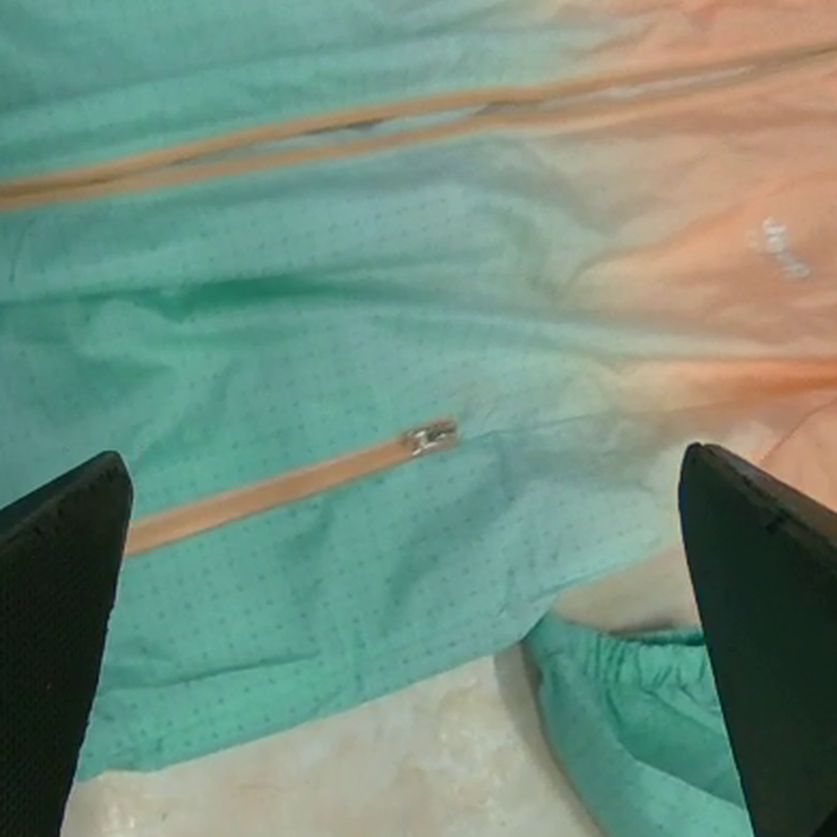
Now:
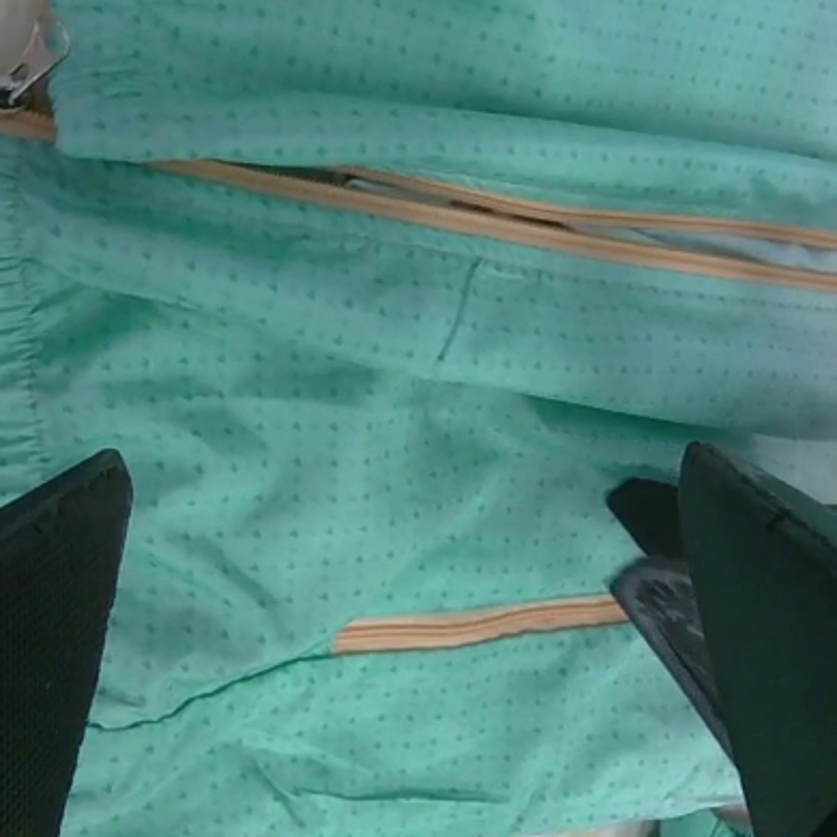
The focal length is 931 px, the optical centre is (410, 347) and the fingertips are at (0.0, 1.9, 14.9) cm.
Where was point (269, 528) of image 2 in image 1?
out of view
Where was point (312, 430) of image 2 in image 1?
out of view
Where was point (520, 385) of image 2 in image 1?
[93, 281]
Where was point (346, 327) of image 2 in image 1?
out of view
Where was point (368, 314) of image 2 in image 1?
out of view
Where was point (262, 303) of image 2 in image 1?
out of view
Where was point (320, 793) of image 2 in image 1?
[120, 688]
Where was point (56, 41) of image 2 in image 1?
out of view
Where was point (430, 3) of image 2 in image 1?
out of view
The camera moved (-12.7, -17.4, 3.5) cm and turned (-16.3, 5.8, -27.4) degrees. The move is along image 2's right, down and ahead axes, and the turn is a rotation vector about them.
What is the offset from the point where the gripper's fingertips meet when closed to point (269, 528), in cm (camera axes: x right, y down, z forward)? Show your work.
Match in image 1: out of view, so can't triangulate
Depth ≈ 24.9 cm
Right of the camera = (x - centre x) · depth / focal length = (269 - 410) · 24.9 / 931 = -3.8 cm
Down from the camera = (y - centre y) · depth / focal length = (528 - 347) · 24.9 / 931 = 4.8 cm
From the fingertips = (right, down, depth) - fingertips = (-3.8, 4.8, 24.9) - (0.0, 1.9, 14.9) = (-3.8, 2.9, 10.0) cm
If I closed now, would that point be between the fingertips? no
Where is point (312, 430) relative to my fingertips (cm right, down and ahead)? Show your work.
Match in image 1: out of view, so can't triangulate
Depth ≈ 25.1 cm
Right of the camera = (x - centre x) · depth / focal length = (312 - 410) · 25.1 / 931 = -2.6 cm
Down from the camera = (y - centre y) · depth / focal length = (430 - 347) · 25.1 / 931 = 2.2 cm
From the fingertips = (right, down, depth) - fingertips = (-2.6, 2.2, 25.1) - (0.0, 1.9, 14.9) = (-2.6, 0.3, 10.2) cm
If I closed now, would that point be between the fingertips? no
